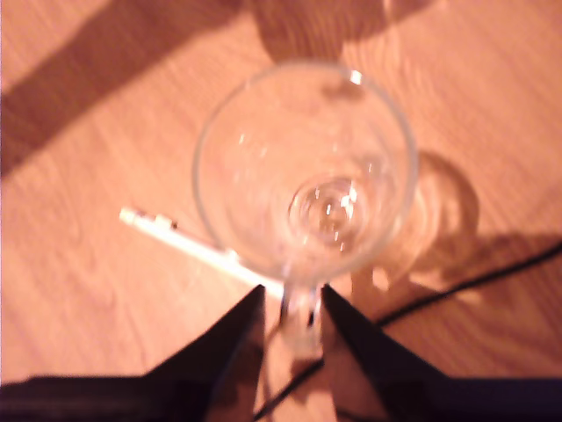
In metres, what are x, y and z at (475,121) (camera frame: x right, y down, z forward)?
(0.100, -0.047, 0.212)

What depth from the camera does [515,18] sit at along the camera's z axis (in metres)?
0.217

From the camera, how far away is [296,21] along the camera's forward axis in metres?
0.242

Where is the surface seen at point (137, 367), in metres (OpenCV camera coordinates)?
(-0.084, 0.088, 0.227)

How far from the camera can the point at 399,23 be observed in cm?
22.9

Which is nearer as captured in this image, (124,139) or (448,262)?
(448,262)

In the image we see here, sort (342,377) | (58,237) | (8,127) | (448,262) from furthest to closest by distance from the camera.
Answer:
1. (8,127)
2. (58,237)
3. (448,262)
4. (342,377)

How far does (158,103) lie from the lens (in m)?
0.251

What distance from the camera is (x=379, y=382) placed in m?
0.075

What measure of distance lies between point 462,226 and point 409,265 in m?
0.033

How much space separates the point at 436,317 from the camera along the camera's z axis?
0.658 feet

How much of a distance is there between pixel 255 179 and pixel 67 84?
0.483 ft

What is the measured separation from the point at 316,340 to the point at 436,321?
0.201 ft

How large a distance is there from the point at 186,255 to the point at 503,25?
0.217 metres

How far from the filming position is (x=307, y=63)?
23.6cm

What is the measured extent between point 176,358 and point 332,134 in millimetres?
168

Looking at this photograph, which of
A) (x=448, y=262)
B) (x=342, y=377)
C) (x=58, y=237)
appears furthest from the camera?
(x=58, y=237)

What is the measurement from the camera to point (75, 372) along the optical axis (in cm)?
23.3

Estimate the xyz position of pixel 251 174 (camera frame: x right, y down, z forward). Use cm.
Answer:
(-2.0, -2.1, 23.3)

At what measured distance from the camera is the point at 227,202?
0.232 meters

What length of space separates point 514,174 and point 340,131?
0.302ft

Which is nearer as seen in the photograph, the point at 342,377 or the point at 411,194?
the point at 342,377

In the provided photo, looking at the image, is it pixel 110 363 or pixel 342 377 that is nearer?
pixel 342 377
